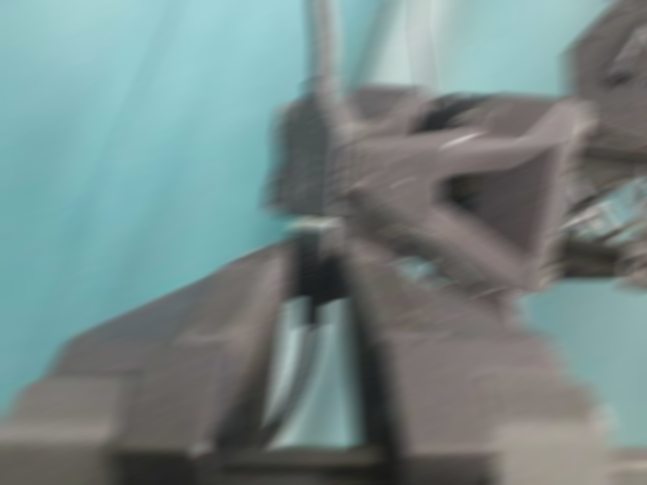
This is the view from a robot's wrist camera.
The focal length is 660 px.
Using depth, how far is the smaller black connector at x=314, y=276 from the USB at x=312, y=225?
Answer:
approximately 1.2 cm
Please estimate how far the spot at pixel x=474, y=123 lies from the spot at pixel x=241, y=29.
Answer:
approximately 26.7 cm
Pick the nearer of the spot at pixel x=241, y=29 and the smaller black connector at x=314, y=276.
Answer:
the smaller black connector at x=314, y=276
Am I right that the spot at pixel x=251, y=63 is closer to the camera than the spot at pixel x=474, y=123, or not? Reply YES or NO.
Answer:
NO
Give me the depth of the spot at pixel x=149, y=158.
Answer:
approximately 35.8 cm
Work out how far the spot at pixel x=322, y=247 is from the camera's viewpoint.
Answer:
approximately 15.0 cm
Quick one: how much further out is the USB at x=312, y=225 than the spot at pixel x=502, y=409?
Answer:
approximately 7.6 cm
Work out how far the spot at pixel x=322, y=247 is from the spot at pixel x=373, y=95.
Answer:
approximately 5.4 cm
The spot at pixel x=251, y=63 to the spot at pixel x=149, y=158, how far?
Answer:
approximately 10.1 cm
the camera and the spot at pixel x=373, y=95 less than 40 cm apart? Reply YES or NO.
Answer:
YES
